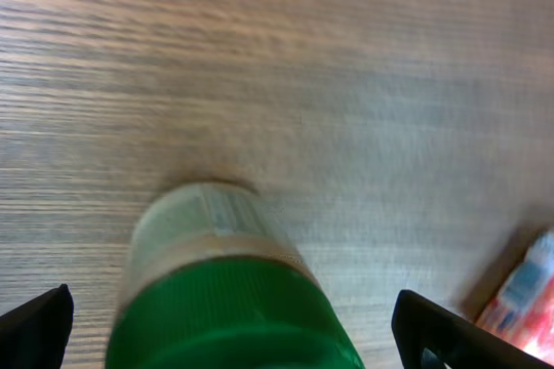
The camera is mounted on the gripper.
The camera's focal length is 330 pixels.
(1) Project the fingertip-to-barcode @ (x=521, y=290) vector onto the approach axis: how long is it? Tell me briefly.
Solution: Around 72 millimeters forward.
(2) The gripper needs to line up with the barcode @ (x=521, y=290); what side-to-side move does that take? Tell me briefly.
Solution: 161 millimeters to the right, approximately.
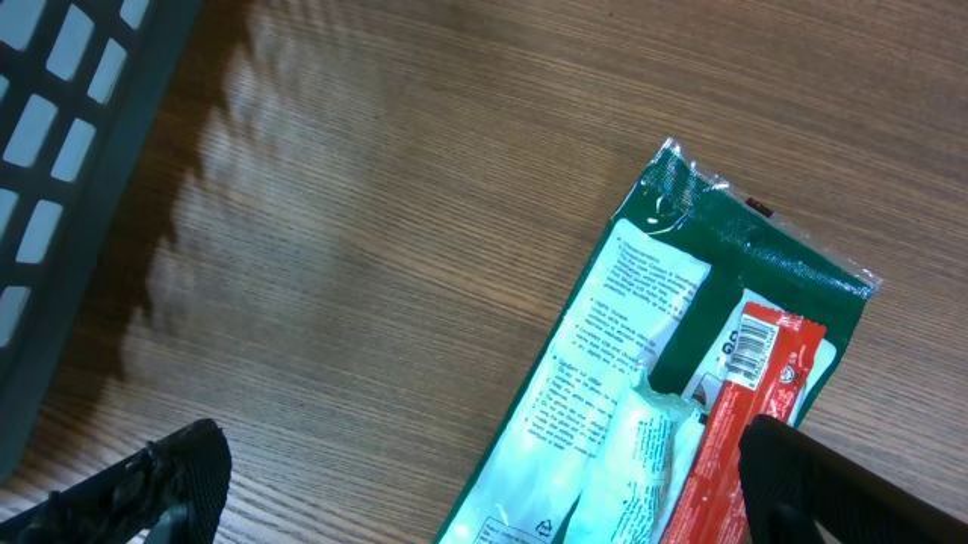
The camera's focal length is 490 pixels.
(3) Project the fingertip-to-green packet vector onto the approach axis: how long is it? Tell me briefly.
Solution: Around 154 millimeters forward.
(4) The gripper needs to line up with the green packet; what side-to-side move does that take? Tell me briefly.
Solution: 106 millimeters to the right, approximately.
